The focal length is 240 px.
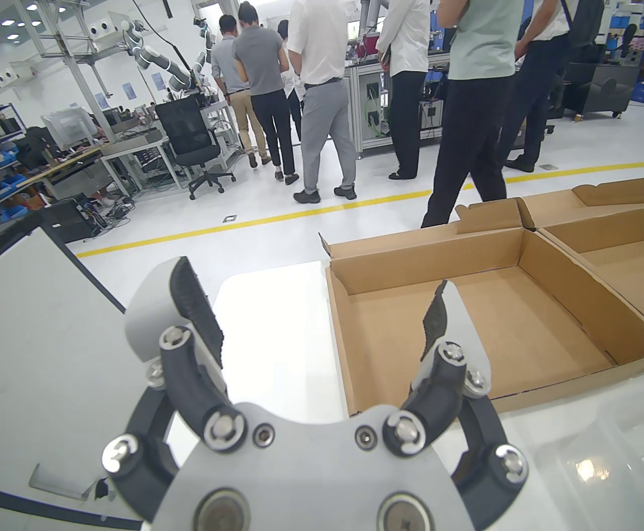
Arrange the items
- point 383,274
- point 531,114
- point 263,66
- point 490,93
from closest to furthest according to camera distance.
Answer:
1. point 383,274
2. point 490,93
3. point 531,114
4. point 263,66

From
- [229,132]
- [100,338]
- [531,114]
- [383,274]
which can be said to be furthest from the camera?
[229,132]

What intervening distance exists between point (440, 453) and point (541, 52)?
2413 mm

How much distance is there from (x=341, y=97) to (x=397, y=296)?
1785 mm

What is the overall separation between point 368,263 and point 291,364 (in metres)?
0.191

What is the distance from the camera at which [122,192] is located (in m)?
3.212

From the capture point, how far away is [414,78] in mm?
1656

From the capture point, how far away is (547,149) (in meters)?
2.326

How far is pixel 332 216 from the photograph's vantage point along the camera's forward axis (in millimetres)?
2026

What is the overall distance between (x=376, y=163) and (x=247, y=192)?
1.511 metres

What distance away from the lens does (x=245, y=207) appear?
8.029ft

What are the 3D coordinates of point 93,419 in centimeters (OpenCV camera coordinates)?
(-41.7, 28.4, 42.0)

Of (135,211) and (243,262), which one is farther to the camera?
(135,211)

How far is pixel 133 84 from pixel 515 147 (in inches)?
224.99

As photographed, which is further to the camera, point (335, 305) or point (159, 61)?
point (159, 61)

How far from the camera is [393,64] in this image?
1.655 metres

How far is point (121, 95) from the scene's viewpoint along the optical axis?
3739 millimetres

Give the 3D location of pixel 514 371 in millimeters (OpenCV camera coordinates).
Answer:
(232, 118, 265)

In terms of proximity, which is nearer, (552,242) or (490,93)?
(552,242)

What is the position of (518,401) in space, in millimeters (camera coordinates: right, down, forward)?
(201, 129, 221)

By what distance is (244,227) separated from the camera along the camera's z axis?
214.3 centimetres

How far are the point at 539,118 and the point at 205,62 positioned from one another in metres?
4.602

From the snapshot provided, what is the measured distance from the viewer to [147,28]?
2925 millimetres
